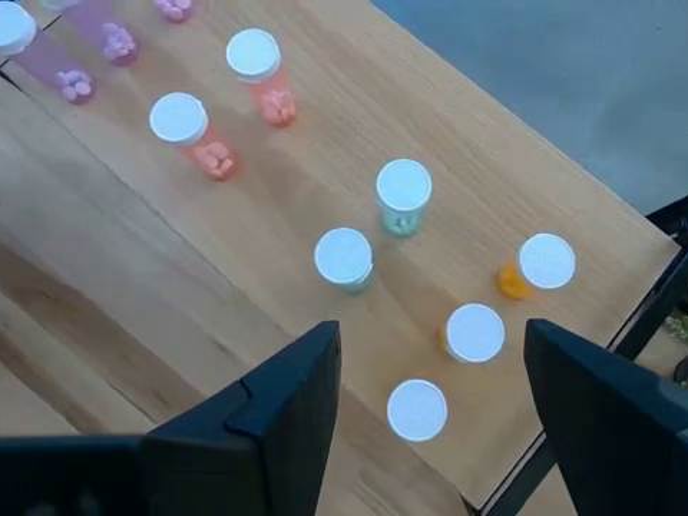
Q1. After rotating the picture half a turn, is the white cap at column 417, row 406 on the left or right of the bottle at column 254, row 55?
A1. left

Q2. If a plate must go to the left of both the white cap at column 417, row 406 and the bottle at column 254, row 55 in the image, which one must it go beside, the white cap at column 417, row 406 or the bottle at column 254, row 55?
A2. the bottle

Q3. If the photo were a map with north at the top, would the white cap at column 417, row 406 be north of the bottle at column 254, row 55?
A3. no

